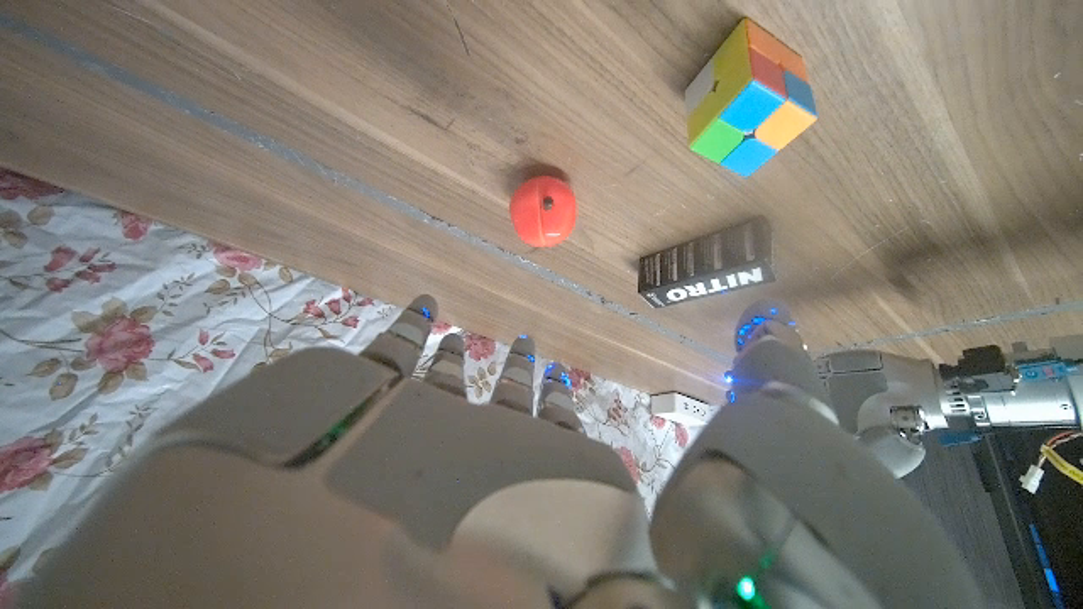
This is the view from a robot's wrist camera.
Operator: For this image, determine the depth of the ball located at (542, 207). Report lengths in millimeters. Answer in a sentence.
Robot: The distance between the lens and the ball located at (542, 207) is 314 millimeters.
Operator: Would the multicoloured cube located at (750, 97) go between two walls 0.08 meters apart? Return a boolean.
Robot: True
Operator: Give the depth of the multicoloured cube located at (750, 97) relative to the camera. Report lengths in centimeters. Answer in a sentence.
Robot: Along the camera's viewing axis, the multicoloured cube located at (750, 97) is 20.4 centimeters out.
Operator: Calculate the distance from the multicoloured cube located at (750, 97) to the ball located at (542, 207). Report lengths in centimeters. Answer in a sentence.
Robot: The real-world distance between the multicoloured cube located at (750, 97) and the ball located at (542, 207) is approximately 16.0 centimeters.
